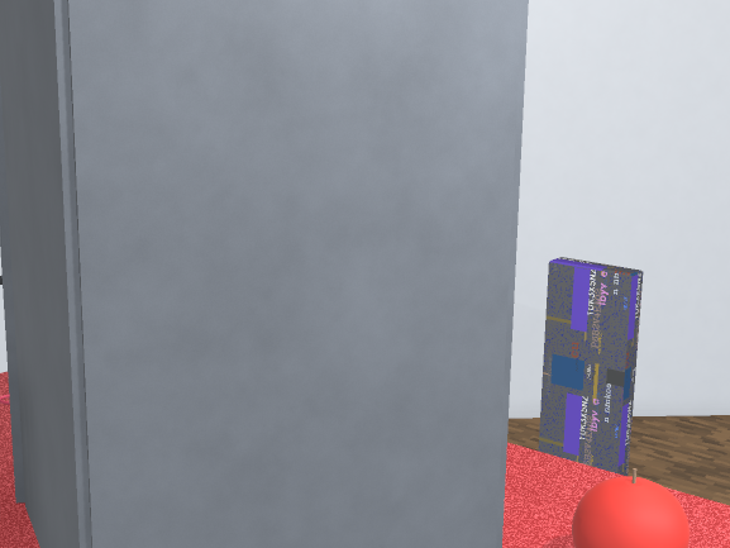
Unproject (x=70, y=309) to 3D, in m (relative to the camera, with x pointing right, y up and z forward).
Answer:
(-0.162, -0.020, 0.645)

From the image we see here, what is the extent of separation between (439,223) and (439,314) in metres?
0.058

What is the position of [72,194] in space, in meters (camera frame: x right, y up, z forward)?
(-0.158, 0.043, 0.632)

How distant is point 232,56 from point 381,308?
0.586 ft

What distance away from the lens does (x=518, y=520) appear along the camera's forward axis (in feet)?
2.988

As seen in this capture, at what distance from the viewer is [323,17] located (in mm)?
663

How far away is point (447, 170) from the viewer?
0.716 m

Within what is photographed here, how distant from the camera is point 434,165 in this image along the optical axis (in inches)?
28.04

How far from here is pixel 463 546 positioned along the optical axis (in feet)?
2.572

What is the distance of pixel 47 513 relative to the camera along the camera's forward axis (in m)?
0.798

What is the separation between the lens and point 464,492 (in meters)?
0.775

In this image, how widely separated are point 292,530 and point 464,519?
0.402ft

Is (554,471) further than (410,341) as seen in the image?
Yes

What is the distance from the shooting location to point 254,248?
2.222 feet

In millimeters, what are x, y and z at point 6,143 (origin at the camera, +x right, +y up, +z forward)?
(-256, 93, 837)

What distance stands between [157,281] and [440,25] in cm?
22.3

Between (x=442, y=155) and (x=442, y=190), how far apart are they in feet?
0.071

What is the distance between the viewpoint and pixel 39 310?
2.463ft

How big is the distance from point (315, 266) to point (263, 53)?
0.420 feet
